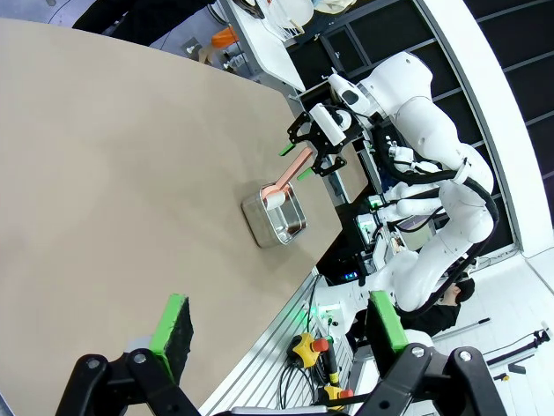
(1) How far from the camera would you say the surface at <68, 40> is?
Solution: It's 368 mm away.
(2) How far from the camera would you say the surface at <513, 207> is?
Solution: It's 3434 mm away.
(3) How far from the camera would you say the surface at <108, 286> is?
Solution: It's 325 mm away.
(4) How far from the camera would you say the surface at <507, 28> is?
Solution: It's 2913 mm away.
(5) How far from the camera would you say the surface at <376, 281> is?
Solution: It's 1017 mm away.
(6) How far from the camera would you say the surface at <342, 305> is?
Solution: It's 1065 mm away.
